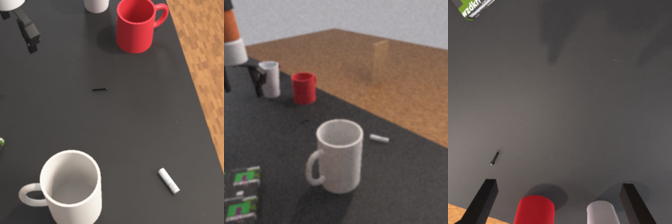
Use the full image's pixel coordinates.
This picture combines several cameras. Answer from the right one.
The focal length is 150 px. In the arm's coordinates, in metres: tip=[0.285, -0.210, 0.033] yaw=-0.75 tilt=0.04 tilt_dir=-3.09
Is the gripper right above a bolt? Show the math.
Bolt: pixel (494, 159)
Where the gripper would land: (561, 112)
Error right in the picture ≈ -0.105 m
Error up in the picture ≈ -0.087 m
Picture right, in the arm's axes = (cos(yaw), sin(yaw)) = (cos(-0.75), sin(-0.75)) = (0.732, -0.682)
Picture up, in the arm's axes = (-sin(yaw), cos(yaw)) = (0.682, 0.732)
Move = error right × picture right + error up × picture up = -0.105 × (0.732, -0.682) + (-0.087) × (0.682, 0.732) = (-0.136, 0.008) m
New position = tip + move = (0.285, -0.210) + (-0.136, 0.008) = (0.149, -0.202) m
Length of the move = √((-0.136)² + 0.008²) = 0.136 m
Lined up (within 0.02 m)? 0.136 ≥ 0.02, so no
